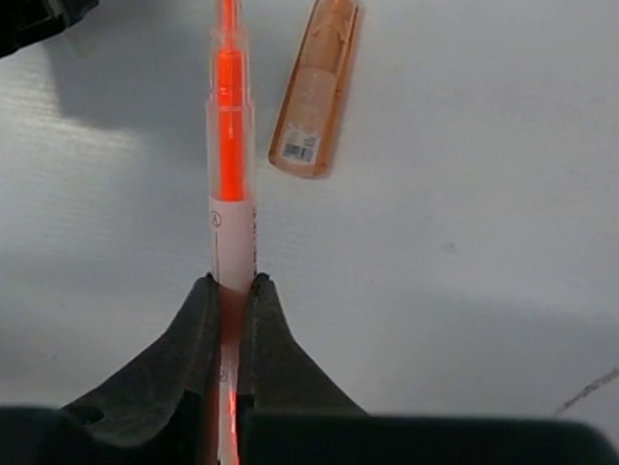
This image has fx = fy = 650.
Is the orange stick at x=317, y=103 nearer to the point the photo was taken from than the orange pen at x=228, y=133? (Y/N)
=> N
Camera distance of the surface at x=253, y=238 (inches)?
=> 5.5
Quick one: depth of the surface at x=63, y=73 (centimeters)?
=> 32.1
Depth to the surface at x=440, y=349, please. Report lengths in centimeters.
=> 30.5
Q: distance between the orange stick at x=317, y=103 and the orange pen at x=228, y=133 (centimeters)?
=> 17.1
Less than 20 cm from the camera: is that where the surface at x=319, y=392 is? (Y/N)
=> Y
